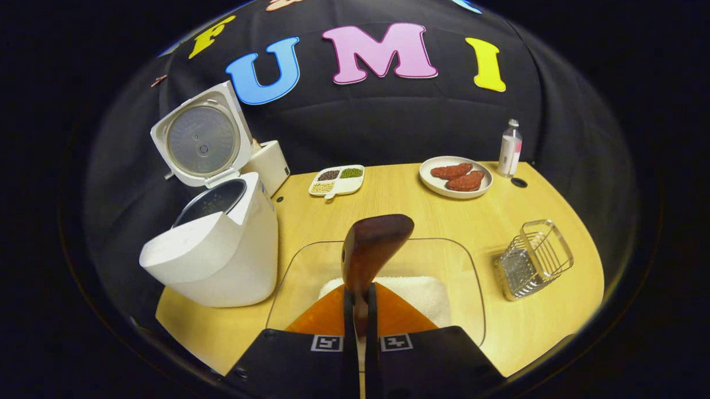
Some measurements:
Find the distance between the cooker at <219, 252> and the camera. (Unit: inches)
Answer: Approximately 6.5 in.
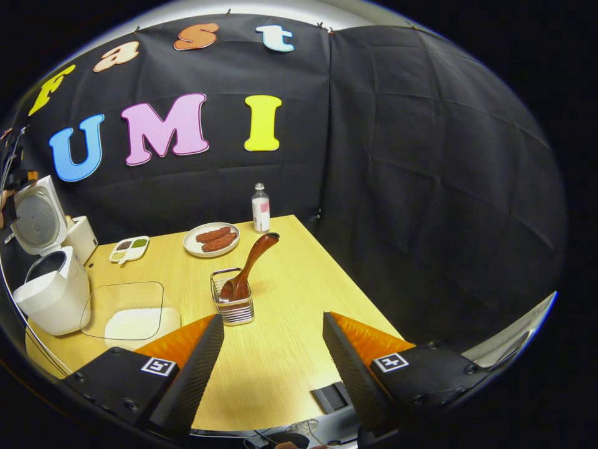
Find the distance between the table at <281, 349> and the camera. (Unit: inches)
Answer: Approximately 12.0 in.
